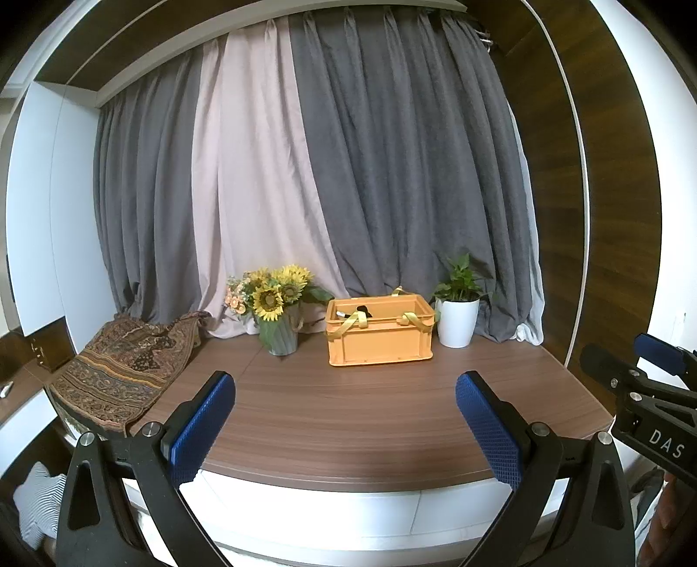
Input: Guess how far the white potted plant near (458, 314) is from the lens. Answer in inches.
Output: 28.5 in
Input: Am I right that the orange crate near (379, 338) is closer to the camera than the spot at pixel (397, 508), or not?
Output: no
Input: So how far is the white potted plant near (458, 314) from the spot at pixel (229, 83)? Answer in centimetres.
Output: 109.4 cm
